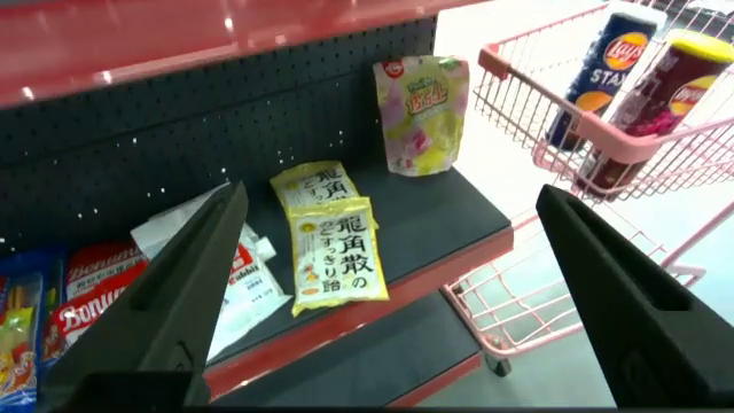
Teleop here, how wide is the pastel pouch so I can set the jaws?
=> 15.2 centimetres
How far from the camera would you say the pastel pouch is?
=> 63.6 centimetres
